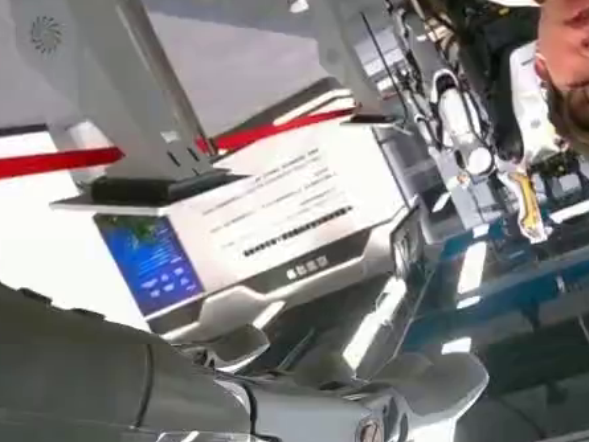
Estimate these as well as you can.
Of the point at 172,184 and the point at 489,54, the camera is farther from the point at 489,54.
Seen from the camera, the point at 317,180 lies at a depth of 745 centimeters.
The depth at the point at 471,139 is 193 centimeters.
The distance between the lens and the point at 556,216 is 196 centimeters.
Along the camera's viewing axis, the point at 527,81 is 179 centimeters out.
The point at 470,21 lies at roughly 189 centimeters from the camera.
